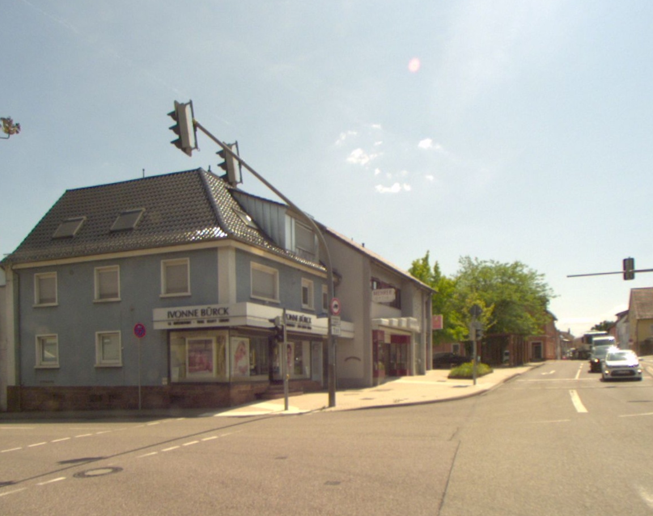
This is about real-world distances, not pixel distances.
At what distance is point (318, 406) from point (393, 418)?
13.1ft

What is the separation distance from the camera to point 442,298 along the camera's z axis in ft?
147

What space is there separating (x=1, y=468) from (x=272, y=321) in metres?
11.8

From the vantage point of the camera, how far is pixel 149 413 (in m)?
18.7

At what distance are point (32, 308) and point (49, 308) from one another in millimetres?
859

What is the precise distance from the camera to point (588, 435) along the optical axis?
34.7 feet

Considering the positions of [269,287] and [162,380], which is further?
[269,287]

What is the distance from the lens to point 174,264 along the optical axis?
67.6ft

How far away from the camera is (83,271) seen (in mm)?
21714

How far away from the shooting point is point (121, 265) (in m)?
21.2

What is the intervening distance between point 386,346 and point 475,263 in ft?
74.1

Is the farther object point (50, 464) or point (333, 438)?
point (333, 438)

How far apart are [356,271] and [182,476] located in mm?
21139

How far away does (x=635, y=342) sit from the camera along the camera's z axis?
78.2 metres

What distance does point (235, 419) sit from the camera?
15.9 m

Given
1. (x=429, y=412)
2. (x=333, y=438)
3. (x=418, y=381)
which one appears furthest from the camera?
(x=418, y=381)

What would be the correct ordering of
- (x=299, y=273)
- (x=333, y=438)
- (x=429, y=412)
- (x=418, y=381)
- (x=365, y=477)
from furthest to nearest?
1. (x=418, y=381)
2. (x=299, y=273)
3. (x=429, y=412)
4. (x=333, y=438)
5. (x=365, y=477)

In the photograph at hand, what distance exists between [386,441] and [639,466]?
471 cm

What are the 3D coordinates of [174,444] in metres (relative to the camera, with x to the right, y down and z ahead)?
(-3.58, 4.27, 11.28)

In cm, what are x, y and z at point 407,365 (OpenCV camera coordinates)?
(503, 667, 3203)

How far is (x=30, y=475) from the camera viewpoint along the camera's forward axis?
8.42 metres

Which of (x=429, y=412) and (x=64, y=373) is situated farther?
(x=64, y=373)

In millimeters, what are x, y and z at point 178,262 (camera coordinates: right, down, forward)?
(-5856, 212, 20409)
